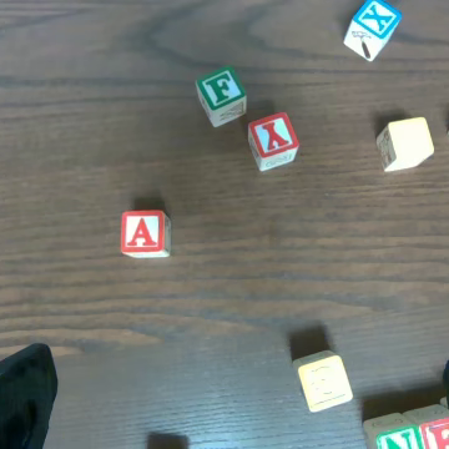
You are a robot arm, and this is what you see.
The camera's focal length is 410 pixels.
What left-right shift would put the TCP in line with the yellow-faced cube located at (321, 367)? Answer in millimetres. right 50 millimetres
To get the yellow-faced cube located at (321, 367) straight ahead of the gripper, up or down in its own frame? down
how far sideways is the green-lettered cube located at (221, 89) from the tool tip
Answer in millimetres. left 20 millimetres
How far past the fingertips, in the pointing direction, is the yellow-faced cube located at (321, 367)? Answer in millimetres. 132 millimetres
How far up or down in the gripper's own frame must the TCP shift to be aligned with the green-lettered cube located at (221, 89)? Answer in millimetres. up 29 millimetres
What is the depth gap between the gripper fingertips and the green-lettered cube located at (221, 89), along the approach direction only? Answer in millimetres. 253 millimetres
